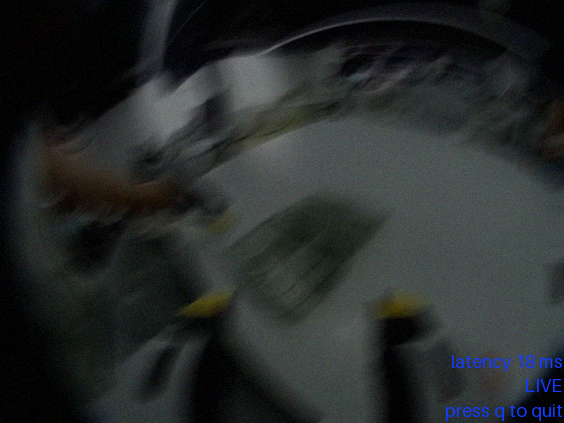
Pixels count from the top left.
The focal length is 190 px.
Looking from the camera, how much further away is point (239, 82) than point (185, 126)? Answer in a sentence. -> In this image, point (239, 82) is behind point (185, 126) by roughly 1.18 m.
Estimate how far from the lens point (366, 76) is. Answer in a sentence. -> Along the camera's viewing axis, point (366, 76) is 1.79 m out.
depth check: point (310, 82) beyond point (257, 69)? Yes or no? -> yes
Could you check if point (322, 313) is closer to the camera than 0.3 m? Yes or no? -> yes
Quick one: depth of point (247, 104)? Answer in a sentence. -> The distance between the lens and point (247, 104) is 3.97 m.
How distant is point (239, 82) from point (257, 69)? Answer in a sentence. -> The distance separating point (257, 69) and point (239, 82) is roughly 0.66 m.
